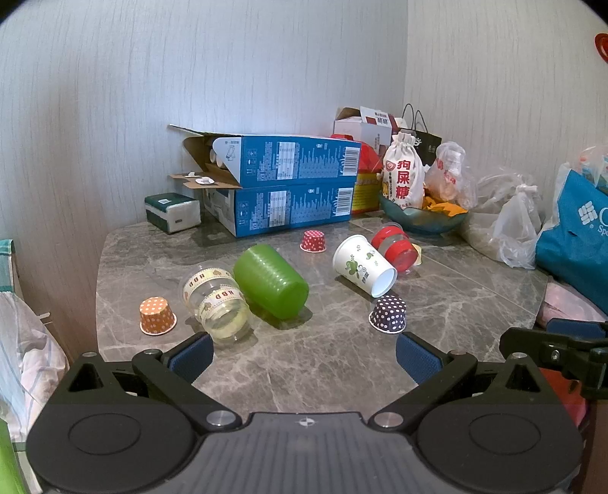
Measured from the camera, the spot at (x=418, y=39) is 832mm away.
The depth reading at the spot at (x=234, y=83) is 625mm.
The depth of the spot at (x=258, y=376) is 264mm.
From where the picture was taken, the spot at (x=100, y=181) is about 531mm away.
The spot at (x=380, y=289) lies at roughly 394mm from the camera.
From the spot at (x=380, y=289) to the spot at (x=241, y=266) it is 195mm.
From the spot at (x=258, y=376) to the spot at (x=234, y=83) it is 717mm.
